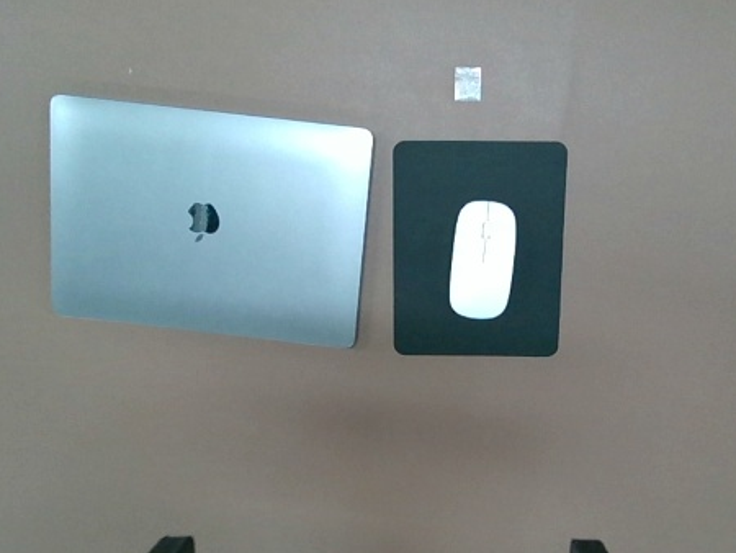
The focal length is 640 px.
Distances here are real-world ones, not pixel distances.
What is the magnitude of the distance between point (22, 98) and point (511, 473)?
60.2cm

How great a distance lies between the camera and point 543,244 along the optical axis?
0.601 metres

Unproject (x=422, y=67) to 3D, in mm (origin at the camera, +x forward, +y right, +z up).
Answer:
(590, 51, 190)

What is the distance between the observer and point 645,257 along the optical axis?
0.591 metres

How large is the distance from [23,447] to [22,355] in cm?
10.2

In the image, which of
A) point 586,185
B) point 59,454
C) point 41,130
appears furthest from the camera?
point 59,454

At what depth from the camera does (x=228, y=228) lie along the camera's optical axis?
62.2cm

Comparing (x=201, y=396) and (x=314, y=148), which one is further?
(x=201, y=396)

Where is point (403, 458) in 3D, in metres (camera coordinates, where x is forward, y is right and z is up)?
(0.649, 0.037, -0.190)

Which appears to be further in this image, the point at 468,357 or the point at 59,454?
the point at 59,454

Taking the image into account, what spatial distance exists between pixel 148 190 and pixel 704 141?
0.524 metres

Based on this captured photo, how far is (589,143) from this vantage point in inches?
22.92

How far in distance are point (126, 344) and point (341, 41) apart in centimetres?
36.5

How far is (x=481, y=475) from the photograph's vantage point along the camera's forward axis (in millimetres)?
642

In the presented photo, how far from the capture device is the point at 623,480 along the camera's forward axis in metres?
0.626

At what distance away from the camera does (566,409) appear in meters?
0.622

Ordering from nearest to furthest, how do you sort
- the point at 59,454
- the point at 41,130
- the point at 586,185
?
the point at 586,185
the point at 41,130
the point at 59,454

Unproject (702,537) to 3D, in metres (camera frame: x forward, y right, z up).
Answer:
(0.626, 0.354, -0.277)

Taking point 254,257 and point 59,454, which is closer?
point 254,257

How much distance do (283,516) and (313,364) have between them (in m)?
0.174

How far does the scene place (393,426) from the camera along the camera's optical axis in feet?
2.115

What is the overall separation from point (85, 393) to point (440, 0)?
0.523 meters

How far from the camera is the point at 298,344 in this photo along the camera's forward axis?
2.102 ft
